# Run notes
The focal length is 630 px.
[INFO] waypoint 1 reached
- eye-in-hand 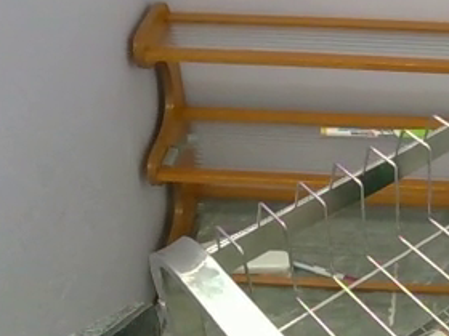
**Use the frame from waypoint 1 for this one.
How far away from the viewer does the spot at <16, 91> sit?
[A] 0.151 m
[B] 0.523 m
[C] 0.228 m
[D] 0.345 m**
[B]

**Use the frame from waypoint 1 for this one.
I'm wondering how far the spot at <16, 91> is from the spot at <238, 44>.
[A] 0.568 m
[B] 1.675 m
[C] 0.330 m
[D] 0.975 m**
[C]

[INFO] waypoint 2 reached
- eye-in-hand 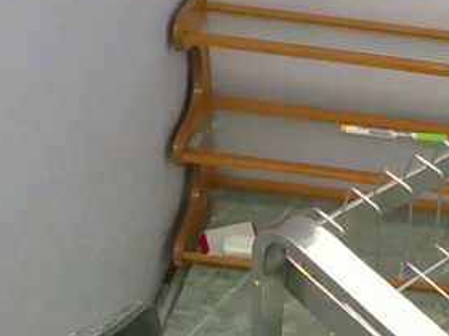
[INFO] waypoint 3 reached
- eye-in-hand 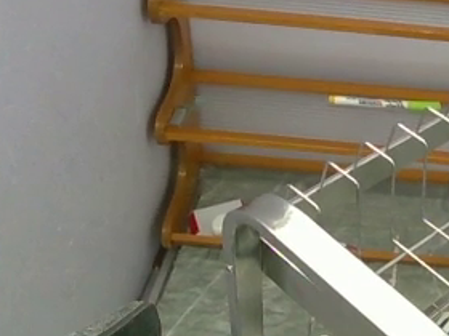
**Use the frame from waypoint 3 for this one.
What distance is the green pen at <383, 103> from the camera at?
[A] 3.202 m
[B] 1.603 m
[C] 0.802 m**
[C]

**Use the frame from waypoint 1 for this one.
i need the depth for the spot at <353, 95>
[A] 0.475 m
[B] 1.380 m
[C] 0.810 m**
[C]

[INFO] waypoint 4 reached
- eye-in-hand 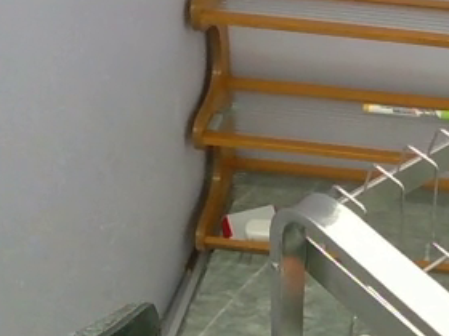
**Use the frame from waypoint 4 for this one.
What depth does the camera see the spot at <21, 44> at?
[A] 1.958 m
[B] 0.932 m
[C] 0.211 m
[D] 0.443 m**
[D]

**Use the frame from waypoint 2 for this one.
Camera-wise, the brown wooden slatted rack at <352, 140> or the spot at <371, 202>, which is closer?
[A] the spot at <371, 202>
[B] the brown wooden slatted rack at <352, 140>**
[A]

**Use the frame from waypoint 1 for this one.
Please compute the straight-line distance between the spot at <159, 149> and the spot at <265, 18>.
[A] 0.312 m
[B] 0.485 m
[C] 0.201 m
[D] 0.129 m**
[C]

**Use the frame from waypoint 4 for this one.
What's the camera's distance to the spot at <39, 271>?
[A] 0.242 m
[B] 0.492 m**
[B]

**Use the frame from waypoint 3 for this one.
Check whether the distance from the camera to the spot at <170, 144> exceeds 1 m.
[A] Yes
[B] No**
[B]

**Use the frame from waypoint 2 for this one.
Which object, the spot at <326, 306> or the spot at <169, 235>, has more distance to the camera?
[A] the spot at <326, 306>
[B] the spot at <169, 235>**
[B]

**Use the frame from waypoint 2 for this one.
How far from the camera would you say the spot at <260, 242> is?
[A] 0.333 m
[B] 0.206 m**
[A]

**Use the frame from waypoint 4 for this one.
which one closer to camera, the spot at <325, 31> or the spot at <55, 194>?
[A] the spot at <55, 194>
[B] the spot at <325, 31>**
[A]

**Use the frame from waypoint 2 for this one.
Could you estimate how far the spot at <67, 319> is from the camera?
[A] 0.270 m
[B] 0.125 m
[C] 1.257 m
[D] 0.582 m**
[D]

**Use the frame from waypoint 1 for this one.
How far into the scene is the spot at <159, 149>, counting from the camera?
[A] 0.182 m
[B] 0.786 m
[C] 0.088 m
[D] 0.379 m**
[B]

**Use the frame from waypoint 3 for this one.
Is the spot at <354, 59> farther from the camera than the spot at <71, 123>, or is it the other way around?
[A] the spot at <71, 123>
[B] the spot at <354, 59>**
[B]

